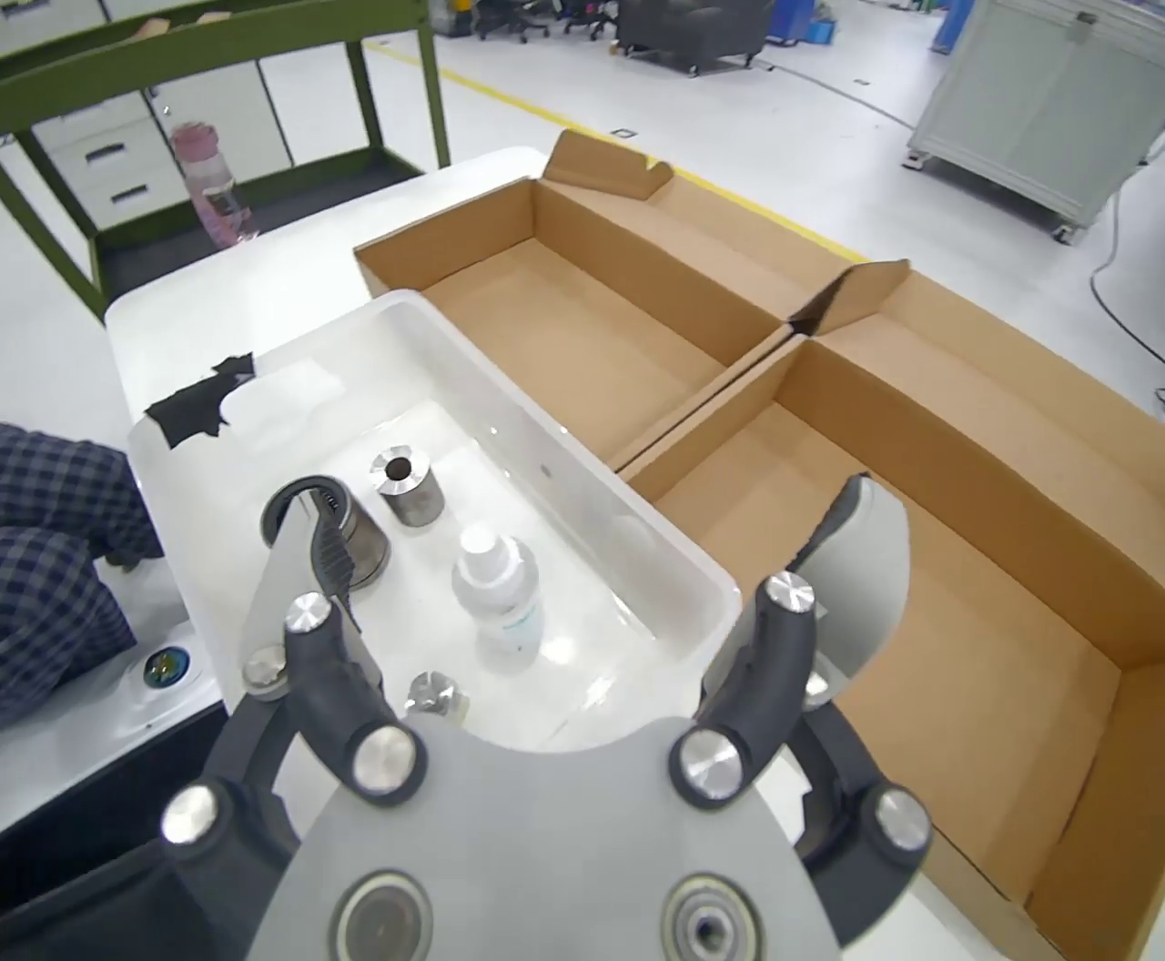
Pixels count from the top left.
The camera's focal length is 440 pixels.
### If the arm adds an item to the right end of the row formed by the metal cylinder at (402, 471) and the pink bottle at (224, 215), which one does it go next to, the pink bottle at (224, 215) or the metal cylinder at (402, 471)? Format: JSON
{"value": "the metal cylinder"}

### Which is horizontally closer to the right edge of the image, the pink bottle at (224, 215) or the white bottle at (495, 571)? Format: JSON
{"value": "the white bottle"}

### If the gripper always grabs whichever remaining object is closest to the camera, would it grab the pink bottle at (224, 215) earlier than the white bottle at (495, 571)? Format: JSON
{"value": "no"}

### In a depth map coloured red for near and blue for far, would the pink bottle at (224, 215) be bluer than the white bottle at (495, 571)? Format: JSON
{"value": "yes"}

